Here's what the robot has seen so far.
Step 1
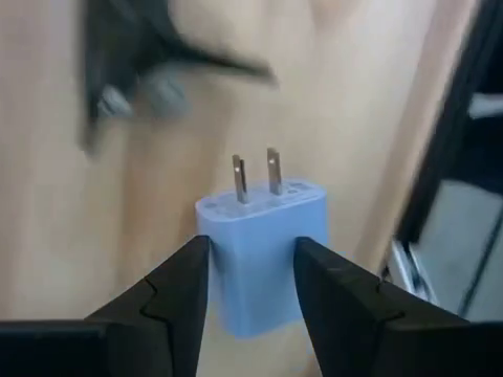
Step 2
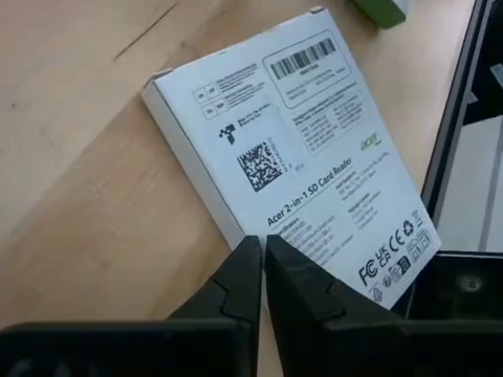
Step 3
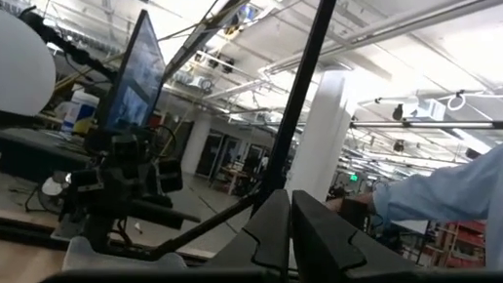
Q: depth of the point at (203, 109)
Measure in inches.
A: roughly 186.4 inches
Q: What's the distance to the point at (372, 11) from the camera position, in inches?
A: roughly 108.7 inches
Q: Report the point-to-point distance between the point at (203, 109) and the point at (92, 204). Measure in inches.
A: roughly 166.3 inches
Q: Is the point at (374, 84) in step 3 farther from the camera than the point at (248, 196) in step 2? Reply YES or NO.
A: YES
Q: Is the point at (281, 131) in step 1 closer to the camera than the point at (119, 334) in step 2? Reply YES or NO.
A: NO
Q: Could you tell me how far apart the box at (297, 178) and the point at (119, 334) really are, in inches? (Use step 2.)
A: roughly 3.7 inches
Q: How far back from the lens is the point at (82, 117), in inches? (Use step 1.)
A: roughly 3.0 inches
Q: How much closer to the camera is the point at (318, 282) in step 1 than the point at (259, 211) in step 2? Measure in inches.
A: 1.0 inches
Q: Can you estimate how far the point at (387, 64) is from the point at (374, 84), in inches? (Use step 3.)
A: roughly 13.4 inches
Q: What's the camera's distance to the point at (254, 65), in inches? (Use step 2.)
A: roughly 4.8 inches
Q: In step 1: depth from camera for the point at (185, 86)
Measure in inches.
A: roughly 3.2 inches
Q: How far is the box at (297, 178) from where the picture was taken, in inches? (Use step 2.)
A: roughly 4.8 inches
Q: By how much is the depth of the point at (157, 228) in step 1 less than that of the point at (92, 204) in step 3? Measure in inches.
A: 19.0 inches
